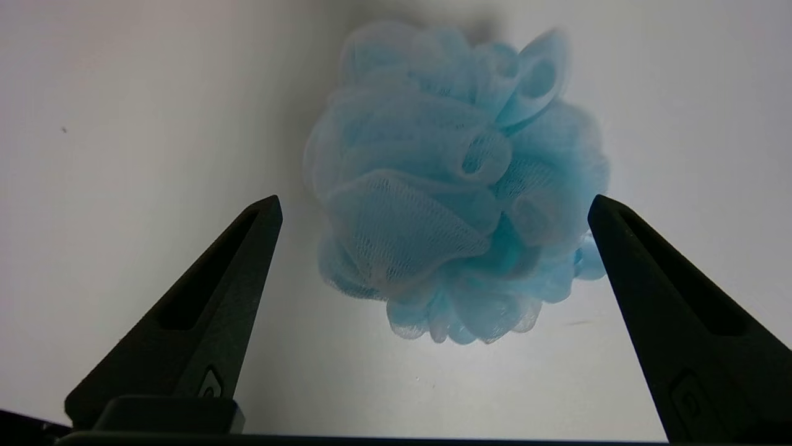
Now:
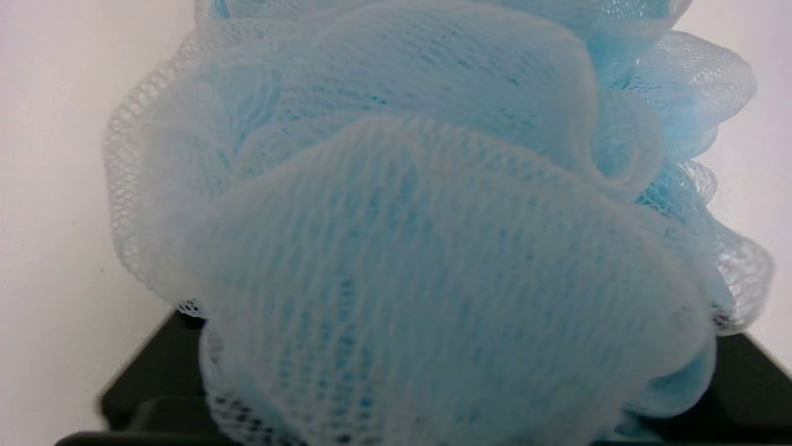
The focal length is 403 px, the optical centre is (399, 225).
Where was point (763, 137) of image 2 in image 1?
[633, 111]
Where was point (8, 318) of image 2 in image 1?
[166, 244]
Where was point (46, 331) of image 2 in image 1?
[189, 253]
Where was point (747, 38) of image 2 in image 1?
[613, 54]
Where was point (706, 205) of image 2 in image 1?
[604, 151]
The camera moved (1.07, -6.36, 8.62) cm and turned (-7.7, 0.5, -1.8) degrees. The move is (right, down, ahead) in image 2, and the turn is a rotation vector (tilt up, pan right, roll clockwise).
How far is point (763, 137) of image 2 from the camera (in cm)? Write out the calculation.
In image 1: (633, 111)
Lens distortion: small
With the camera's turn undone = (633, 111) rotated by (7.7, -0.5, 1.8) degrees = (644, 58)
Shift in x = 644 - 763 = -119 px
Pixels from centre = 644 - 399 = 245 px
Depth = (focal length × move right - pixels from centre × move ahead) / shift = (403 × 1.07 - 245 × 8.62) / (-119) = (431.21 - 2111.9) / (-119) = -1680.69 / (-119) = 14.1 cm
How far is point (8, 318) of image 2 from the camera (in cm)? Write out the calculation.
In image 1: (166, 244)
Lens distortion: small
With the camera's turn undone = (166, 244) rotated by (7.7, -0.5, 1.8) degrees = (161, 182)
Shift in x = 161 - 8 = 153 px
Pixels from centre = 161 - 399 = -238 px
Depth = (focal length × move right - pixels from centre × move ahead) / shift = (403 × 1.07 - (-238) × 8.62) / 153 = (431.21 - (-2051.56)) / 153 = 2482.77 / 153 = 16.2 cm
